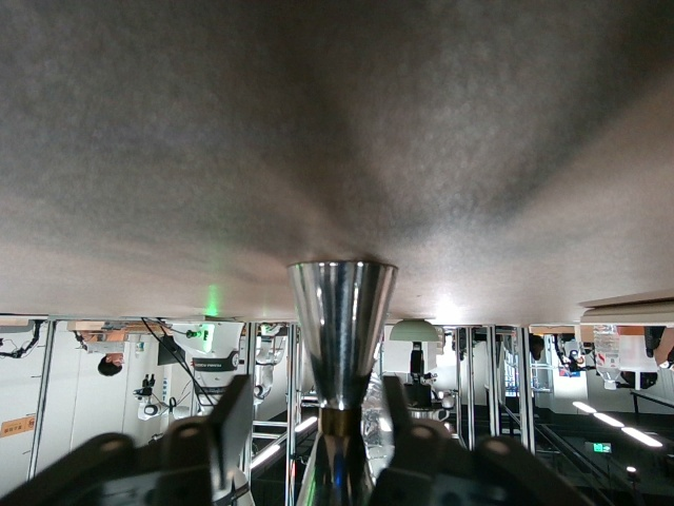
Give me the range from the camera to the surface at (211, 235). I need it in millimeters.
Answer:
Maybe 96 mm.
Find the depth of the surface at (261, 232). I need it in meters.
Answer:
Roughly 0.092 m from the viewpoint.
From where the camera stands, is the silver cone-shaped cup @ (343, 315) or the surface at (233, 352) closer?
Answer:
The silver cone-shaped cup @ (343, 315), by the look of it.
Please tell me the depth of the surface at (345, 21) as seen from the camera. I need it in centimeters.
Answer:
It's 3.1 cm away.
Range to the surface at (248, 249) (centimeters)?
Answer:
I'd estimate 11.2 cm.
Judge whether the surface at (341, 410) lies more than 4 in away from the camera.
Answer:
yes
